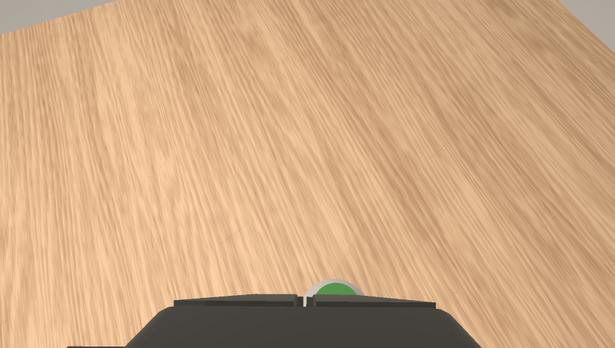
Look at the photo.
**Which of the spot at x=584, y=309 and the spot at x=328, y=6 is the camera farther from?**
The spot at x=328, y=6, I'd say.

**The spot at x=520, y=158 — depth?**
I'd say 42.3 cm.

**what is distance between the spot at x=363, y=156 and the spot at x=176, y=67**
Straight line: 26.7 cm.

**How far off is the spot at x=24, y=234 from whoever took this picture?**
That's 40.2 cm.

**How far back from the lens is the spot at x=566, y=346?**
Roughly 33.7 cm.

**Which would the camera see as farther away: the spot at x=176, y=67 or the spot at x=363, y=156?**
The spot at x=176, y=67 is the more distant one.

